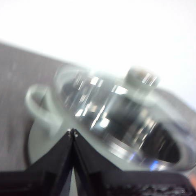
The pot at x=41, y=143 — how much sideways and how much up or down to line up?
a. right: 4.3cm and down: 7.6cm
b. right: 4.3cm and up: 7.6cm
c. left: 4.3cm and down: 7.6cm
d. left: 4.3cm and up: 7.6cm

c.

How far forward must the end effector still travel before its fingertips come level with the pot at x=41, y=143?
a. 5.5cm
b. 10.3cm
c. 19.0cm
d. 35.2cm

b.

